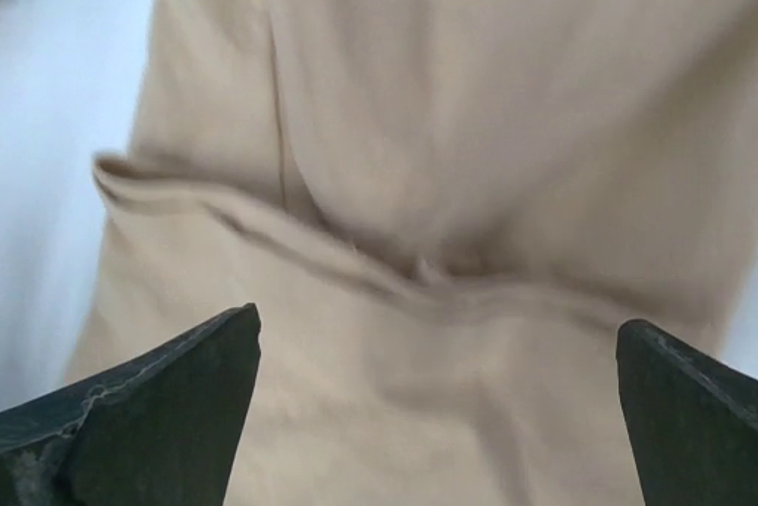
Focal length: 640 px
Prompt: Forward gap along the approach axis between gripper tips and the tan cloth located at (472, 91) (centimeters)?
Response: Looking down the gripper's axis, the fingertips are behind the tan cloth located at (472, 91) by 10.8 cm.

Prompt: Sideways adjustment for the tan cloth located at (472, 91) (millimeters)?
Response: To be in line with the tan cloth located at (472, 91), the fingertips should slide 12 mm to the right.

